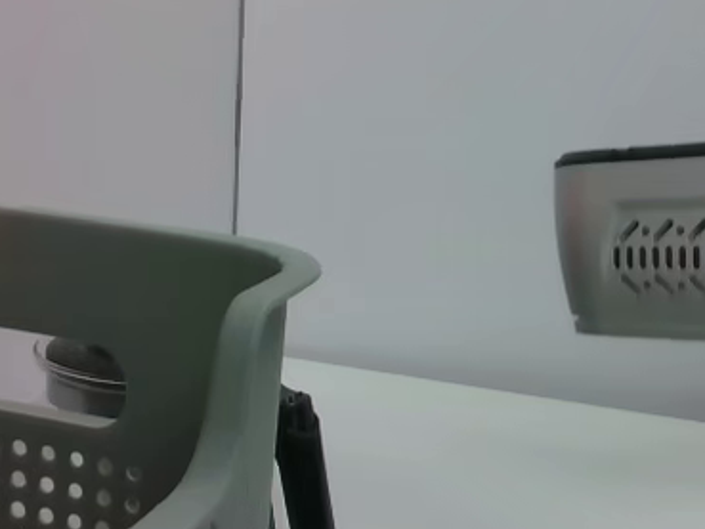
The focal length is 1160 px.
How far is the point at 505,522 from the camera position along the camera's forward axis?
618 millimetres

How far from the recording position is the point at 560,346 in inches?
33.63

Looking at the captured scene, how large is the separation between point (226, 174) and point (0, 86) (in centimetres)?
23.5

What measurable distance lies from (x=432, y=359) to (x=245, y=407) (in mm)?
640

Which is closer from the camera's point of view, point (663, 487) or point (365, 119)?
point (663, 487)

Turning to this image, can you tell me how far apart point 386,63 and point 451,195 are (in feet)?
0.347

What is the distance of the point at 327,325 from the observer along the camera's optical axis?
0.900 meters

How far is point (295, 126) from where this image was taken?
0.876 metres

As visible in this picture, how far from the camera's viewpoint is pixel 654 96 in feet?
2.638

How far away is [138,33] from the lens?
0.817 metres

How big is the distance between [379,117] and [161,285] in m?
0.536

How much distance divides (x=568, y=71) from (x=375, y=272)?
8.07 inches

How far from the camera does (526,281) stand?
85.2cm

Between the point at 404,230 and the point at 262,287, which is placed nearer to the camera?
the point at 262,287

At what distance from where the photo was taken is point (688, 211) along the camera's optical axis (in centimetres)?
24.6

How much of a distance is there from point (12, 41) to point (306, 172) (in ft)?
0.851

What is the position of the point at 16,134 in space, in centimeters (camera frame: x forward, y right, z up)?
(70.3, -19.7, 7.6)

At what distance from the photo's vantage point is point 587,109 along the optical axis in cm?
81.7

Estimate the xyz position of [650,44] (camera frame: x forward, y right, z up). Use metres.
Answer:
(0.798, 0.204, 0.150)

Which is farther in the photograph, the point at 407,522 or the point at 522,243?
the point at 522,243

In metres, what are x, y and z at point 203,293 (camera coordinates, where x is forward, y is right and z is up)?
(0.334, -0.042, -0.008)

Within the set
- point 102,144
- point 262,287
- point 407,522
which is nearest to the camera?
point 262,287

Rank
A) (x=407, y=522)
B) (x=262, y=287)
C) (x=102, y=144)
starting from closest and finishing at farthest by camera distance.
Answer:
1. (x=262, y=287)
2. (x=407, y=522)
3. (x=102, y=144)
